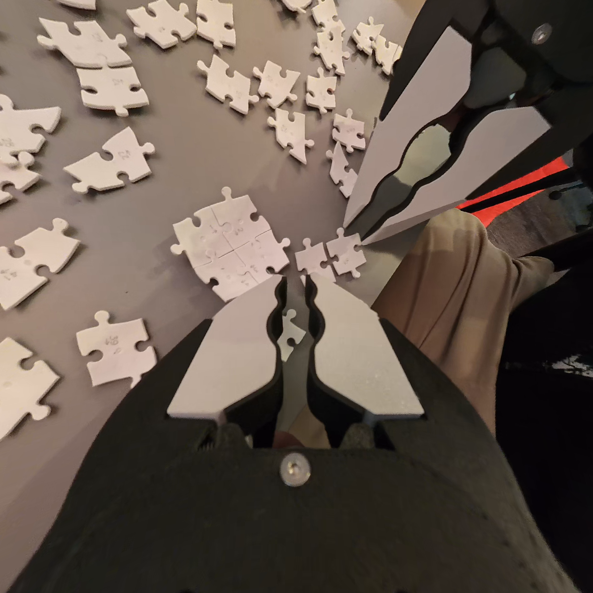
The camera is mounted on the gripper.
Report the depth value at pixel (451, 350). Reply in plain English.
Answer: Maybe 26.3 cm.
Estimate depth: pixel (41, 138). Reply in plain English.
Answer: About 12.1 cm.
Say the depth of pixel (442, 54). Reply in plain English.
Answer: 11.3 cm from the camera.
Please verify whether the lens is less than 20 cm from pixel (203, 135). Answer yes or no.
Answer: yes
